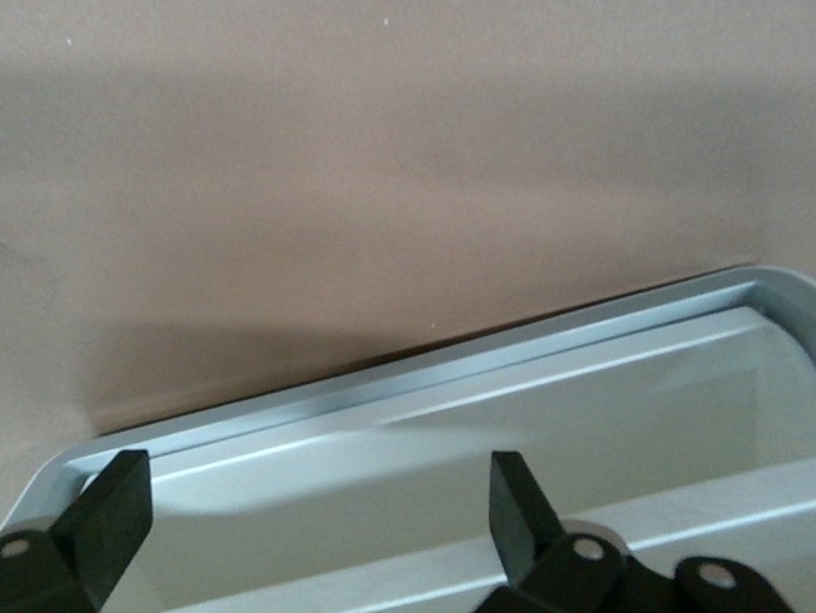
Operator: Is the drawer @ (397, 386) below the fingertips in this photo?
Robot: No.
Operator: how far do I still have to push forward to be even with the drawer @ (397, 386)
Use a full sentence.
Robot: Projected onto the approach axis, the distance from the fingertips to the drawer @ (397, 386) comes to 0.045 metres.
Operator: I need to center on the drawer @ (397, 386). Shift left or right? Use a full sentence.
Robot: With respect to the fingers, the drawer @ (397, 386) is located on the right.
